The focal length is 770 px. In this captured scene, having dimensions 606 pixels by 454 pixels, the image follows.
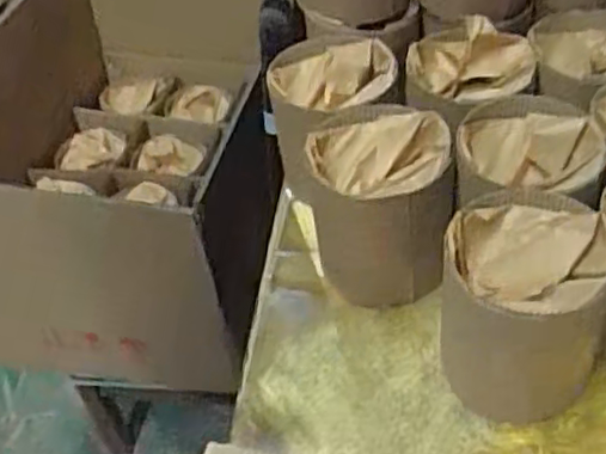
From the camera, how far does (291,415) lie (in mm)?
538

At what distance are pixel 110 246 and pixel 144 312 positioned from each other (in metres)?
0.113

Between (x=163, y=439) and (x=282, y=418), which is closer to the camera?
(x=282, y=418)

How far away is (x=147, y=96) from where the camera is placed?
127.6 centimetres

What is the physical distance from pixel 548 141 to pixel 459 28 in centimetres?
15.1

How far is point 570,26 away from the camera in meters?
0.670

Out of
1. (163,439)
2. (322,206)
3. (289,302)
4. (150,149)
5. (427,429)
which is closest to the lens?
(427,429)

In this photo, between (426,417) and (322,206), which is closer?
(426,417)

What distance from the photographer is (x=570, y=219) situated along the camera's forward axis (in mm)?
488

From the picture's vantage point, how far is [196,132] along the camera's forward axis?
1.183m

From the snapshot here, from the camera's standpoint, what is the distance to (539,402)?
0.557 metres

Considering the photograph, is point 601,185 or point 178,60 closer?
point 601,185

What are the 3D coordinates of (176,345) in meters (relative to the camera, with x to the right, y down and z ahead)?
(-0.153, 0.144, 0.975)

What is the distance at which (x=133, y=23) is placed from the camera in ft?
4.264

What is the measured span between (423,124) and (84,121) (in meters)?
0.803

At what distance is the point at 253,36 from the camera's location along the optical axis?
1216 mm

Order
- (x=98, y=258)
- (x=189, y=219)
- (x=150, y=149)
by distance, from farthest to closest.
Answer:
(x=150, y=149) > (x=98, y=258) > (x=189, y=219)

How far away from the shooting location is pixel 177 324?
0.939 meters

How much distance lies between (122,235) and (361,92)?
34.3 centimetres

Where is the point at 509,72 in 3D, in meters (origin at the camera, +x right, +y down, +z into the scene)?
(0.169, -0.126, 0.614)

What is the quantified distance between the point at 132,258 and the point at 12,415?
808 mm

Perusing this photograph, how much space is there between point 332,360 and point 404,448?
8.6cm

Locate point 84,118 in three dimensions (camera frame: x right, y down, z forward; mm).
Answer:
(-338, -169, 1235)
